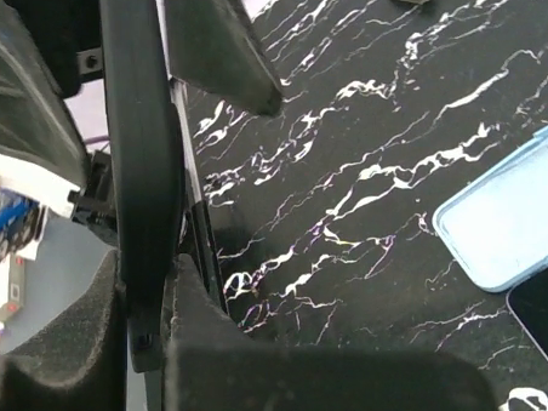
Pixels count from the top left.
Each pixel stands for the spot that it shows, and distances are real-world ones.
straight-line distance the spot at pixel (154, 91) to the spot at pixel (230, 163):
532 mm.
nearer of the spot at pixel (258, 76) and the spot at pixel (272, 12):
The spot at pixel (258, 76).
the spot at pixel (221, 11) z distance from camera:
193 mm.
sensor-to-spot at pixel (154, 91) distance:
94 mm.
